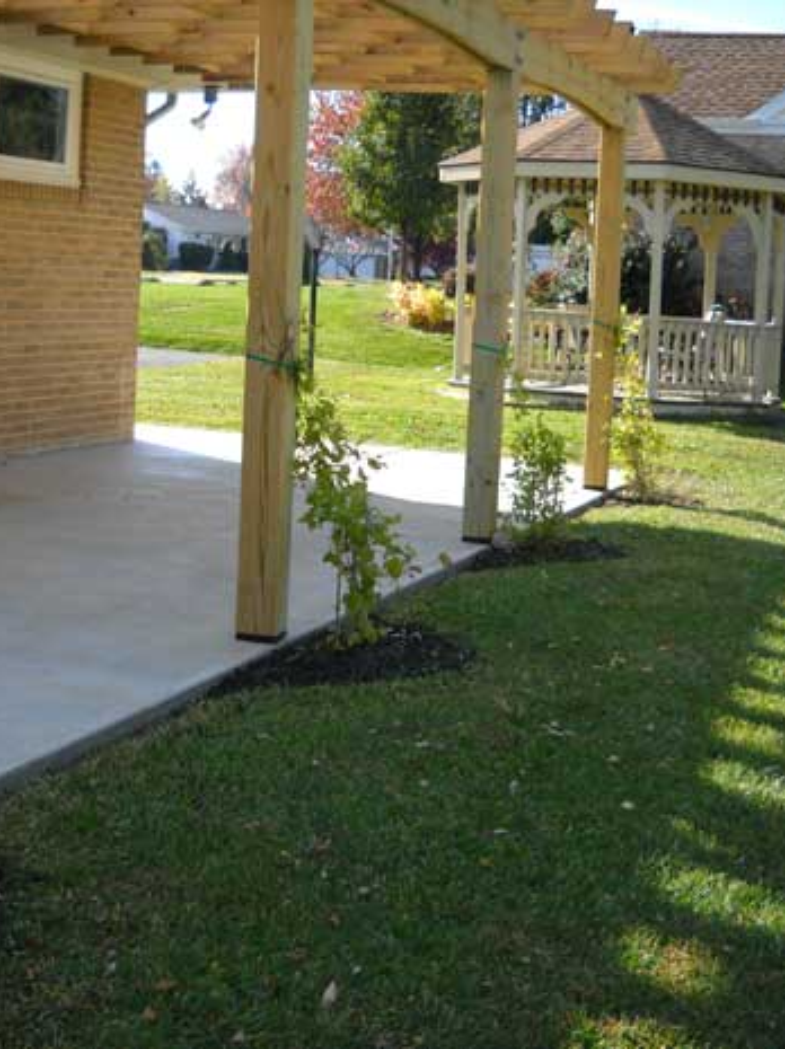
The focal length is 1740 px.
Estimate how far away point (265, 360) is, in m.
6.781
